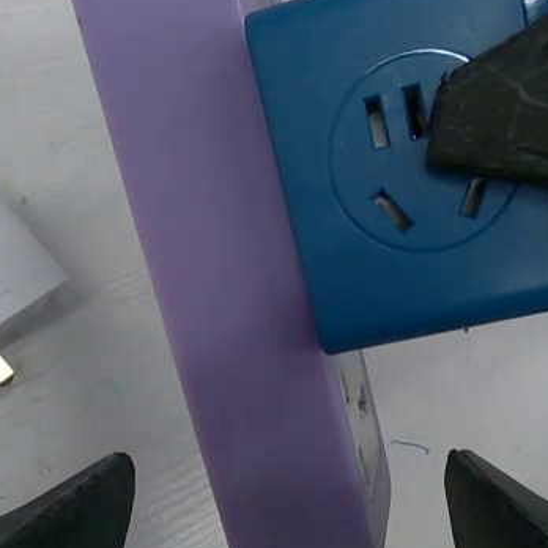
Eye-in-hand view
Input: Facing the same way as the lens, would the blue adapter at x=414, y=252 be off to your right or left?
Output: right
Input: To set a sponge in the same half of the image as the blue adapter at x=414, y=252, should the robot put it in the left or right half?
Output: right
